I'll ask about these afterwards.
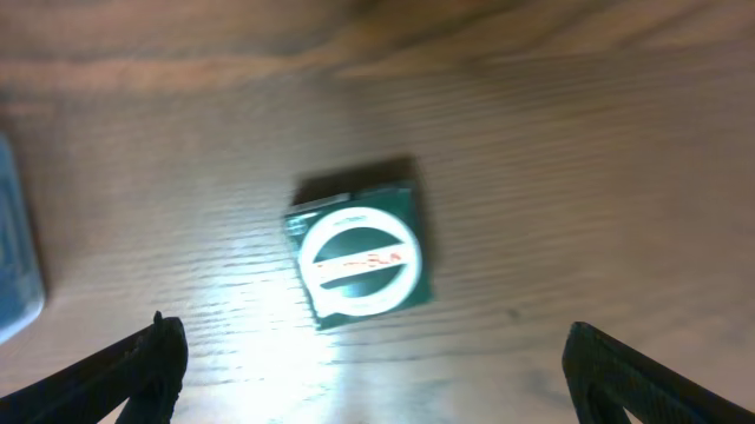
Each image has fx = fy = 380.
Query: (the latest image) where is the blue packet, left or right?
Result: Left
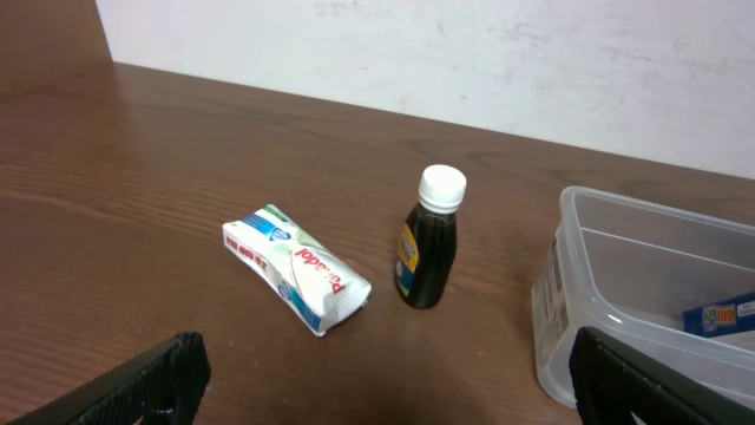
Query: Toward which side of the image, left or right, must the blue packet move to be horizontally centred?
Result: Left
